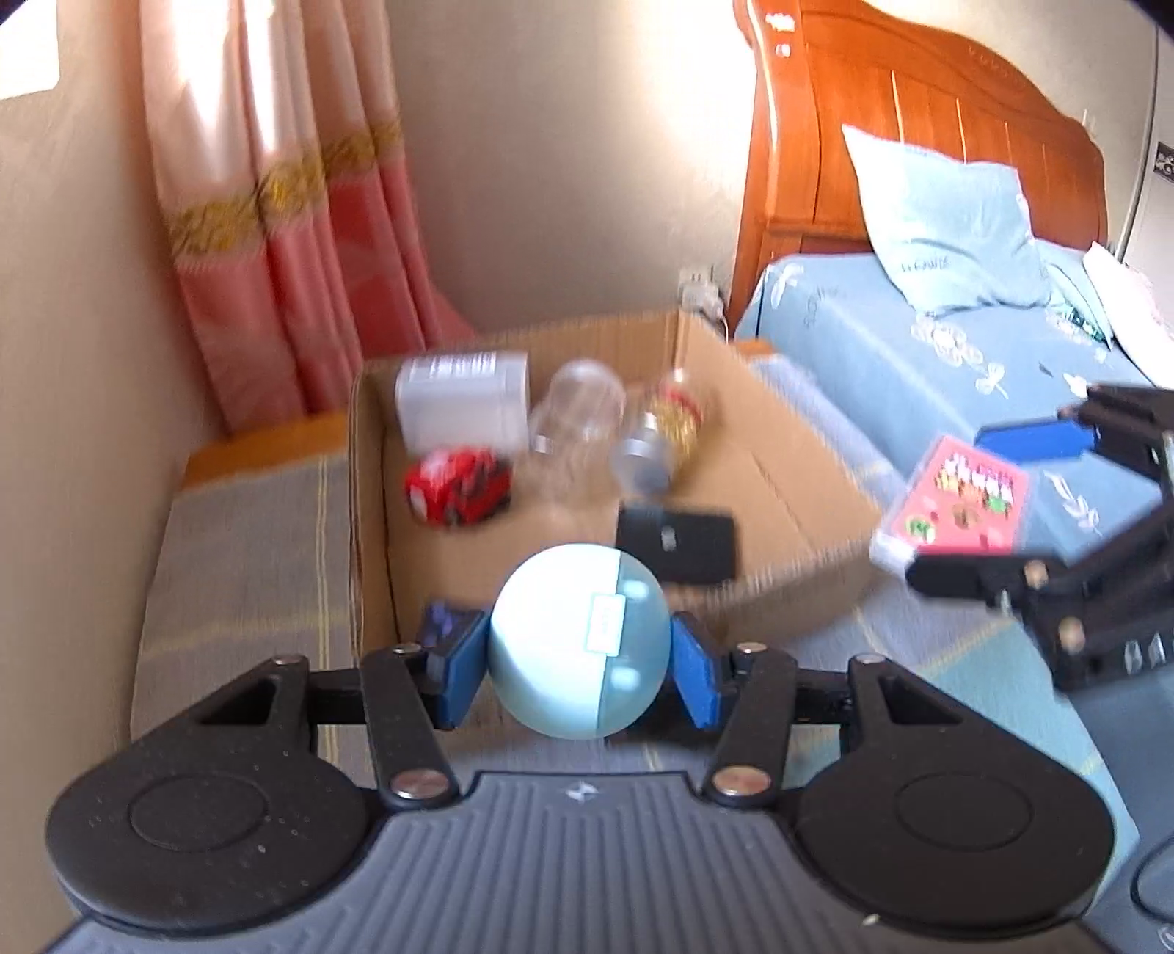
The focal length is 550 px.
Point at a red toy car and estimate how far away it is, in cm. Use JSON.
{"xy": [462, 485], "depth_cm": 30.4}
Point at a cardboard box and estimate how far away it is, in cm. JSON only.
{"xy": [805, 518], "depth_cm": 31.1}
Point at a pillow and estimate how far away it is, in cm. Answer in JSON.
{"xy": [952, 236], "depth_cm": 87.2}
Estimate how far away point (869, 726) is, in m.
0.07
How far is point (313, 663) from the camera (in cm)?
26.5
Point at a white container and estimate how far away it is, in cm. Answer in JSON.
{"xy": [450, 398], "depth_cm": 32.7}
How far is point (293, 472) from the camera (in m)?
0.37
